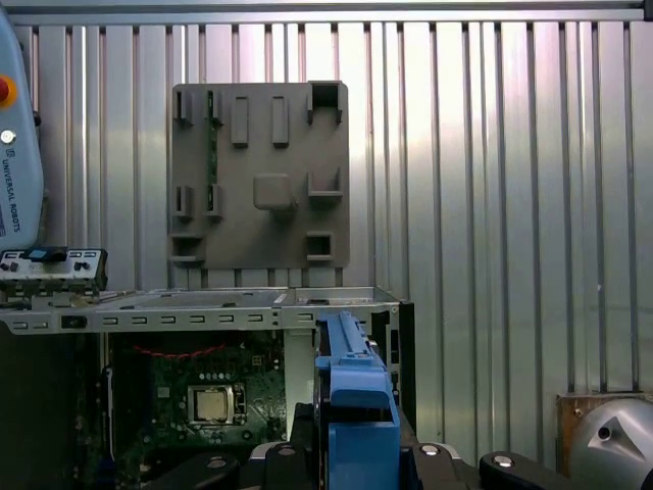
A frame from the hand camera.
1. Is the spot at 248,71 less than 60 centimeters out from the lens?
yes
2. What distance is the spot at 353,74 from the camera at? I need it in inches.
around 18.9 inches
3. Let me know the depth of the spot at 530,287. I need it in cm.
around 48.2 centimeters
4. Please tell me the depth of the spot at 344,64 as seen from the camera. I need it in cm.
around 48.1 centimeters
